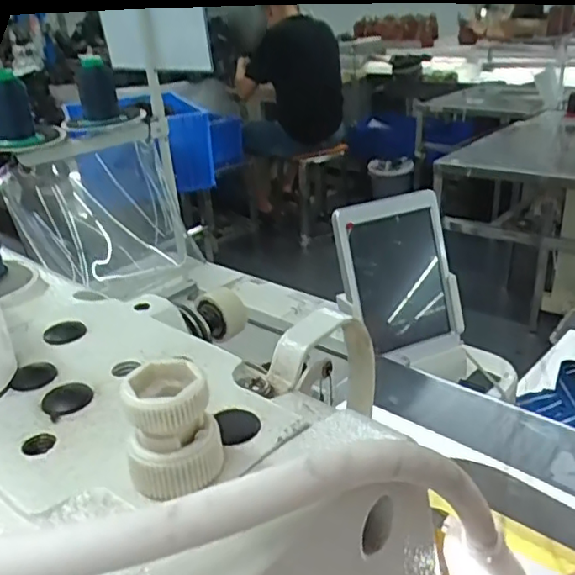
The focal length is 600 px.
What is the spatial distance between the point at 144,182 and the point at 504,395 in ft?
2.13

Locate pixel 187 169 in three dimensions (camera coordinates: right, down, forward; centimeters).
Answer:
(-28.7, -34.1, 172.8)

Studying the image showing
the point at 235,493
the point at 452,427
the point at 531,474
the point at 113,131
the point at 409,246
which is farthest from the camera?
the point at 113,131

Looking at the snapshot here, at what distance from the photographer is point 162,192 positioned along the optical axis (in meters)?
1.02

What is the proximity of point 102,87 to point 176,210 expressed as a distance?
239 mm

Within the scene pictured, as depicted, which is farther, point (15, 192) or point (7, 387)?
point (15, 192)

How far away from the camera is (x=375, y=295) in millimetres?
738

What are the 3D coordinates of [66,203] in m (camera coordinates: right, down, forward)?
(-0.326, -0.125, 0.885)

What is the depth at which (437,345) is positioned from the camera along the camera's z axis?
78.4cm

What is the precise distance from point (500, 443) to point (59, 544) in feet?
1.55

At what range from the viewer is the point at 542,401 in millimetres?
962

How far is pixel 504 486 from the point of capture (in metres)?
0.46

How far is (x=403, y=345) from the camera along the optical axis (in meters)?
0.79

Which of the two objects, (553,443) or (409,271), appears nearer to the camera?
(553,443)

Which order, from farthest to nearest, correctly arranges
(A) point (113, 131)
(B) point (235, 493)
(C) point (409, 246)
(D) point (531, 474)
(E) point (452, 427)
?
1. (A) point (113, 131)
2. (C) point (409, 246)
3. (E) point (452, 427)
4. (D) point (531, 474)
5. (B) point (235, 493)

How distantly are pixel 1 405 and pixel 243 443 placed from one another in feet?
0.21

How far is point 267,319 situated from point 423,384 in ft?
0.72

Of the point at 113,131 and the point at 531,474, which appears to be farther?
the point at 113,131

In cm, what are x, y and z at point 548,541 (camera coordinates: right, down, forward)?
(18.0, 17.5, 41.2)

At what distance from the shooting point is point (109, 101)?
907 millimetres

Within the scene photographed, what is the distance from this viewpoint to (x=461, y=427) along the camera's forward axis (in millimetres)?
523

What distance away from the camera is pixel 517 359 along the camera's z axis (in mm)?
2104

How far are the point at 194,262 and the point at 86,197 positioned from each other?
0.795ft
